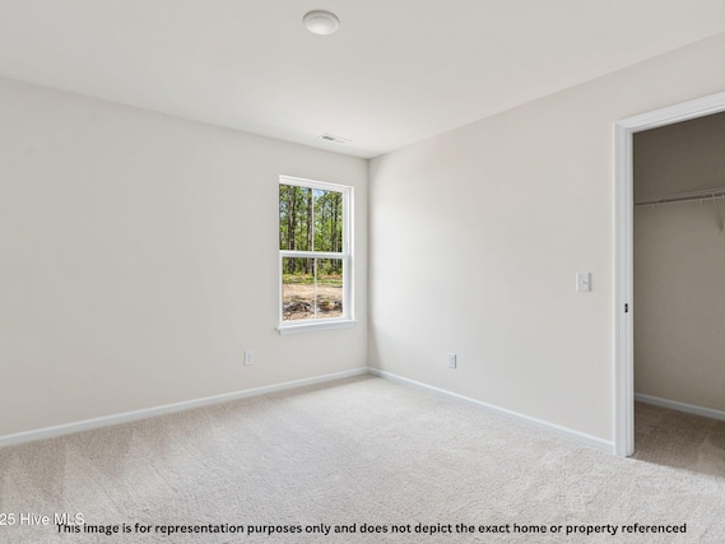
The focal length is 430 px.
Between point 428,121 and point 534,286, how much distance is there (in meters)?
1.56

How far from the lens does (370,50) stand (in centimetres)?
241

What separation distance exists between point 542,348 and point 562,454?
71 cm

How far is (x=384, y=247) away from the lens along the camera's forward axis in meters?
4.47

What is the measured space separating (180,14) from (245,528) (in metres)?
2.41

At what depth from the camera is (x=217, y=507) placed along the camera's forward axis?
2.12m

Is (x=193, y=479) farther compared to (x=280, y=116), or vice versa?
(x=280, y=116)

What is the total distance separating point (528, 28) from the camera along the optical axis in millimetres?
2187

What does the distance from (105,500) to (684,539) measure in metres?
2.68

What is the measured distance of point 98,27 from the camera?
223cm

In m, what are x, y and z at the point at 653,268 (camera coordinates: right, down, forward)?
(2.43, -0.03, 3.56)

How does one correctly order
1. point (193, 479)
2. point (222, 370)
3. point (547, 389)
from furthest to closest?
point (222, 370)
point (547, 389)
point (193, 479)

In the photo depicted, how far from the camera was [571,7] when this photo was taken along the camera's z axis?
78.9 inches

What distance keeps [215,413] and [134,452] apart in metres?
0.76

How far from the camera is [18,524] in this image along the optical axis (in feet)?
6.59

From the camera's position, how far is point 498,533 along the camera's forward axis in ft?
6.18

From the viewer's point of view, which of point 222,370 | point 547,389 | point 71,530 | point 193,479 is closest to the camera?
point 71,530

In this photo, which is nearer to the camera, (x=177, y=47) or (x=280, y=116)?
(x=177, y=47)

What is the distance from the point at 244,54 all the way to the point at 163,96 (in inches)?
36.8

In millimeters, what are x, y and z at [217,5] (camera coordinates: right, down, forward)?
(-672, -1236, 2036)

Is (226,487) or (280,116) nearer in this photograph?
(226,487)

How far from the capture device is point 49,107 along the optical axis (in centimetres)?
296

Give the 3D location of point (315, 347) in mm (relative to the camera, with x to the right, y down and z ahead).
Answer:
(-459, 738, 4278)
